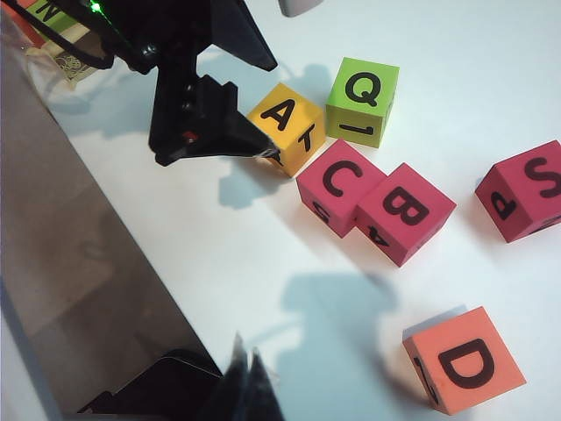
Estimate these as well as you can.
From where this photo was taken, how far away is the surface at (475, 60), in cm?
about 39.2 centimeters

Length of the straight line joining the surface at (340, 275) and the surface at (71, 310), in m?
about 1.092 meters

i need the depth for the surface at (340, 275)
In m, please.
about 0.334 meters

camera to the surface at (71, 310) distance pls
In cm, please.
about 116.5 centimeters

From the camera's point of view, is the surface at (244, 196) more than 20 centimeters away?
yes

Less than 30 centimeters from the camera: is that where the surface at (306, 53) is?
no

